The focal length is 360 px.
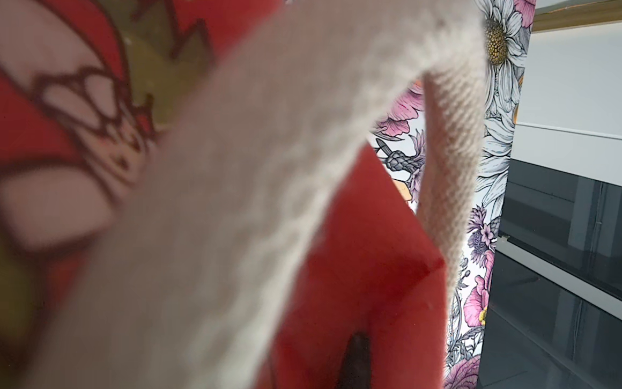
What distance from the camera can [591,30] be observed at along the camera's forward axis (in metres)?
1.539

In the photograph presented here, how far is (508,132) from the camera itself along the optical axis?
0.786m

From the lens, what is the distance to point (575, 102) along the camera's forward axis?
1679 mm

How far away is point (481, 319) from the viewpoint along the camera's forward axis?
915mm

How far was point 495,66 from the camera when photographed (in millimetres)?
723

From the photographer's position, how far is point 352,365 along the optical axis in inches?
3.25

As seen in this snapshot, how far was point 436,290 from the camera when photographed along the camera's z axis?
0.306 ft
